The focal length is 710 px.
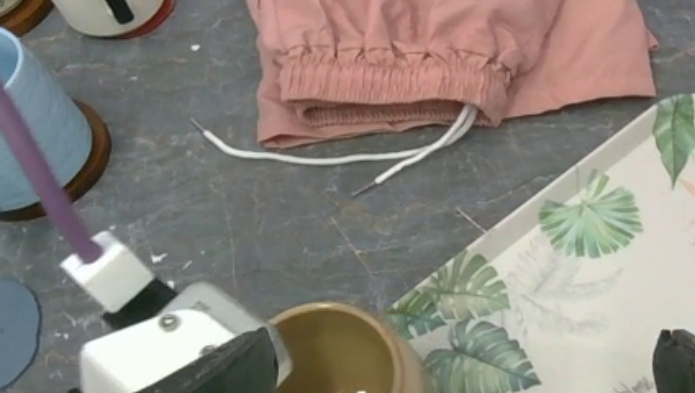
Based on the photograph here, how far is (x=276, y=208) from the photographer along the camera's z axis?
1.711ft

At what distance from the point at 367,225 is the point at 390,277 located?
46 mm

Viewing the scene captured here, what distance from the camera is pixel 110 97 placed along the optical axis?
2.007 ft

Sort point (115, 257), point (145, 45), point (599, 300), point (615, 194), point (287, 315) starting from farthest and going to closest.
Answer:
point (145, 45), point (615, 194), point (599, 300), point (287, 315), point (115, 257)

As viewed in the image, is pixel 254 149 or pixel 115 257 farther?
pixel 254 149

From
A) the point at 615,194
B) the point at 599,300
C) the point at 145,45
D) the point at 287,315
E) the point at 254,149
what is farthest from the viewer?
the point at 145,45

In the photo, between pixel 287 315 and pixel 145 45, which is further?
pixel 145 45

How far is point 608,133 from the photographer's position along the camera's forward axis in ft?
1.674

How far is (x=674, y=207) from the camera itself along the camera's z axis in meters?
0.459

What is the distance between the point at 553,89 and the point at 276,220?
225 millimetres

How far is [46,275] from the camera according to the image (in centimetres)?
52.2

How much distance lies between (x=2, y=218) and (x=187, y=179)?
129mm

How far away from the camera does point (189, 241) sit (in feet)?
1.700

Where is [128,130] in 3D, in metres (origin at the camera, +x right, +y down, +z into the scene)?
(-0.164, -0.049, 0.588)

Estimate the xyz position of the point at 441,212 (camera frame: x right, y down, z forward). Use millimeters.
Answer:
(67, 11, 495)

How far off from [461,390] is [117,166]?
315 millimetres

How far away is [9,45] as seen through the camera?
0.521 metres

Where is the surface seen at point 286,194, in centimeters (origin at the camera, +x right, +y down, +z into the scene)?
(-4.2, -0.1, 52.8)

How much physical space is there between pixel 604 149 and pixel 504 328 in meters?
0.150

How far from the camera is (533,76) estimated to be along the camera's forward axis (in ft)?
1.741

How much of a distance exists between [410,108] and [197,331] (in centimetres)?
32.6

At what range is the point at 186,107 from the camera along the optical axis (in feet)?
1.944

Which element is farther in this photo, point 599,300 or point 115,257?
point 599,300
